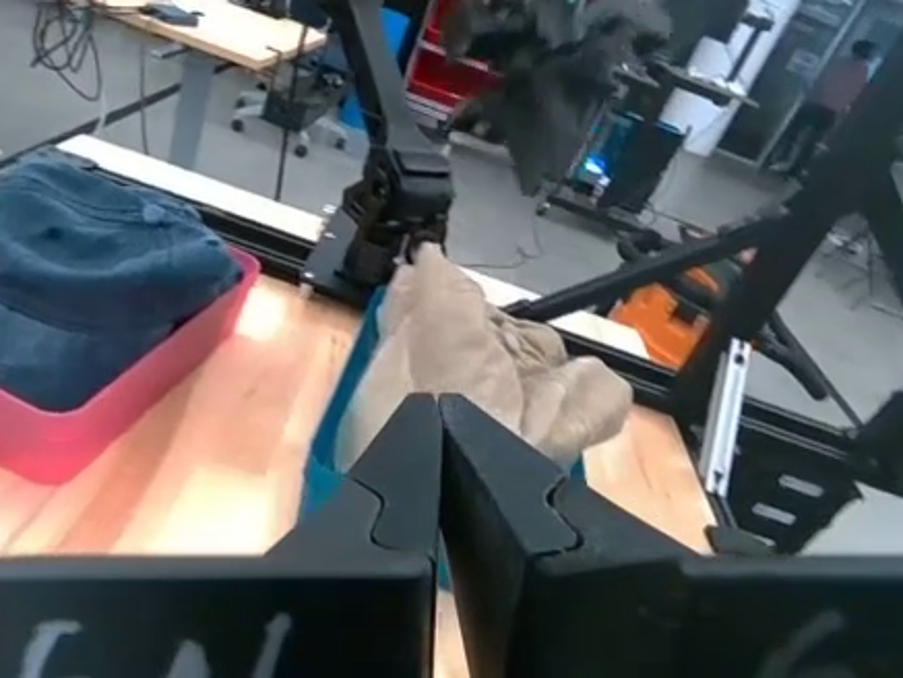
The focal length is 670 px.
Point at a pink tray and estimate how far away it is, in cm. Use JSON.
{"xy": [44, 443], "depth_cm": 38.1}
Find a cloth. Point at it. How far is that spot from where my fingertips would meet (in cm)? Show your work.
Where the fingertips would meet: pixel (439, 429), depth ≈ 11.0 cm
Cloth: pixel (476, 354), depth ≈ 43.4 cm
Ahead = object depth − fingertip depth = 43.4 − 11.0 = 32.4 cm
Right of the fingertips ≈ 5.4 cm
Down from the fingertips ≈ 0.8 cm
Straight-line distance = √(ahead² + right² + down²) = √(32.4² + 5.4² + 0.8²) = 32.9 cm
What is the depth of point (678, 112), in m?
3.973
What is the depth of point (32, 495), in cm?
39.8
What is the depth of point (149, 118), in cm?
314.4
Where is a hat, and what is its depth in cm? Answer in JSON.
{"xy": [104, 265], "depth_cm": 45.5}
